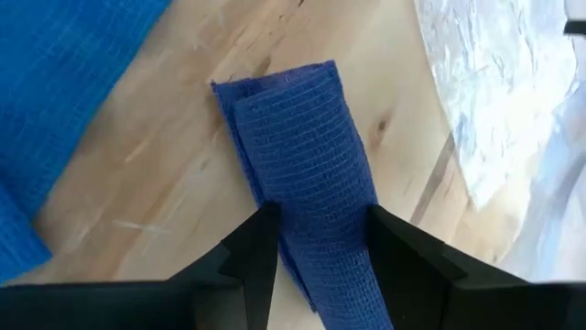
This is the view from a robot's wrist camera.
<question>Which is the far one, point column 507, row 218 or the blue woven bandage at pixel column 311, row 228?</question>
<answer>Between point column 507, row 218 and the blue woven bandage at pixel column 311, row 228, the object deeper in the scene is point column 507, row 218.</answer>
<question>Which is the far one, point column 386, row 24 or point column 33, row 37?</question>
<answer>Between point column 386, row 24 and point column 33, row 37, the object deeper in the scene is point column 386, row 24.</answer>
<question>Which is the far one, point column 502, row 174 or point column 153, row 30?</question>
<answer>Between point column 502, row 174 and point column 153, row 30, the object deeper in the scene is point column 502, row 174.</answer>
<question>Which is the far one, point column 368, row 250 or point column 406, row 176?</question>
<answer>Between point column 368, row 250 and point column 406, row 176, the object deeper in the scene is point column 406, row 176.</answer>
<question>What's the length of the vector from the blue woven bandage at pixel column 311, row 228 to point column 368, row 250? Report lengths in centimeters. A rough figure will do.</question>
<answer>Measured in 3D, the distance from the blue woven bandage at pixel column 311, row 228 to point column 368, row 250 is 2 cm.</answer>
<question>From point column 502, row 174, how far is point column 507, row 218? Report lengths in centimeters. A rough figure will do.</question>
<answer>Point column 502, row 174 and point column 507, row 218 sit about 4 cm from each other.</answer>
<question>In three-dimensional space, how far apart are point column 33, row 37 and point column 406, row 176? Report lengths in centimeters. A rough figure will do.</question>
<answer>distance from point column 33, row 37 to point column 406, row 176 is roughly 17 cm</answer>
